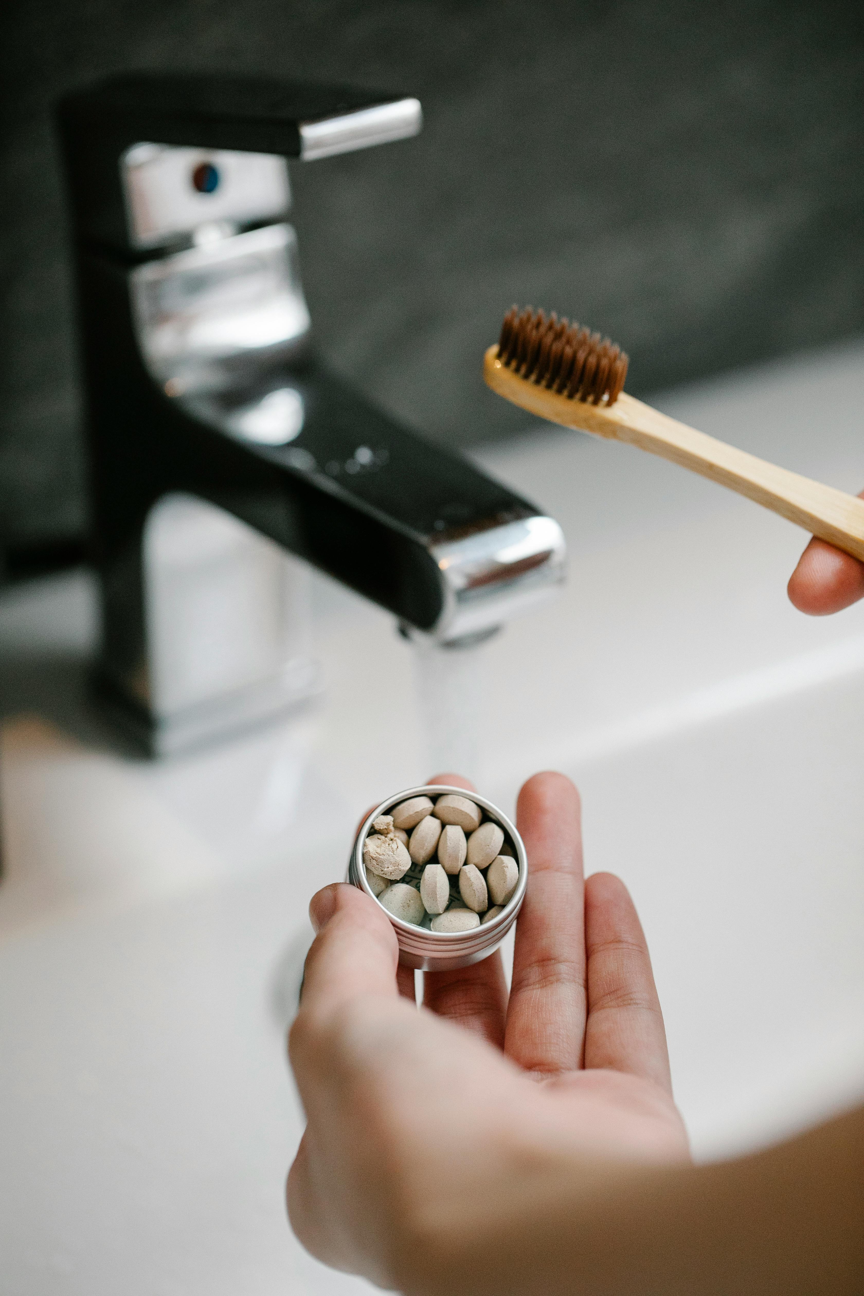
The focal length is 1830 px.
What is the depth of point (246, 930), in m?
0.498
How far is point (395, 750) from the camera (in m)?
0.538
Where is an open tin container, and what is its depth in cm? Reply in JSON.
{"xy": [444, 942], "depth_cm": 37.3}
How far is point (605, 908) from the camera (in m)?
0.416
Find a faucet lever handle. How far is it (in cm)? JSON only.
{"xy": [207, 127], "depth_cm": 42.1}
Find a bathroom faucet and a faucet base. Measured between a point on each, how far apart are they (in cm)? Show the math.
Bathroom faucet: at (249, 412), depth ~ 47.6 cm
Faucet base: at (210, 713), depth ~ 53.6 cm
Gap in the image plane ~ 8.2 cm
Depth gap = 53.6 - 47.6 = 6.0 cm
Total distance = sqrt(gap in the image plane**2 + depth gap**2) = sqrt(8.2**2 + 6.0**2) = 10.2 cm
